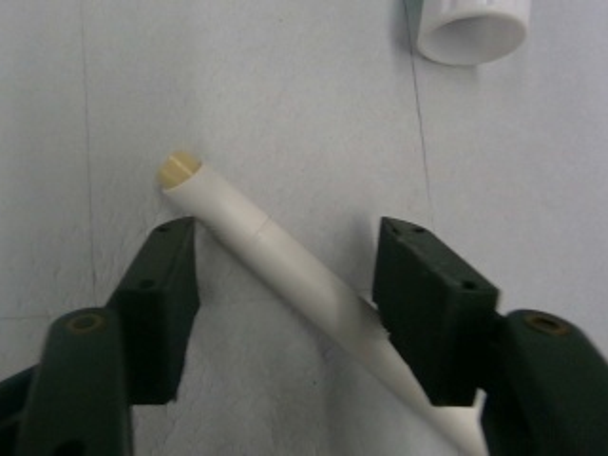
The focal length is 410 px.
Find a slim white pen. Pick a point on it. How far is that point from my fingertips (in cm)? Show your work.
Where the fingertips would meet: at (282, 251), depth ~ 11.2 cm
Slim white pen: at (198, 190), depth ~ 10.0 cm
Ahead = object depth - fingertip depth = 10.0 - 11.2 = -1.2 cm
Right of the fingertips ~ -2.1 cm
Down from the fingertips ~ -1.5 cm
Total distance = sqrt(ahead**2 + right**2 + down**2) = sqrt((-1.2)**2 + (-2.1)**2 + (-1.5)**2) = 2.8 cm
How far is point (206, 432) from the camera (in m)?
0.107
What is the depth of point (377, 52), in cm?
11.8
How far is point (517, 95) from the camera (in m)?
0.120
